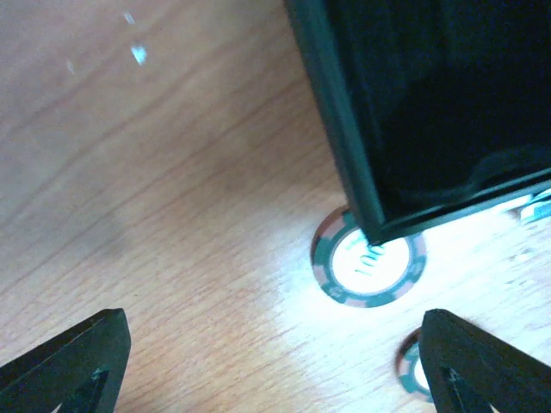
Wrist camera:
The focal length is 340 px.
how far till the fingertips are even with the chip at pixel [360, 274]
The chip at pixel [360, 274]: 28 mm.

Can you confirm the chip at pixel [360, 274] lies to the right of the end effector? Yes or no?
yes

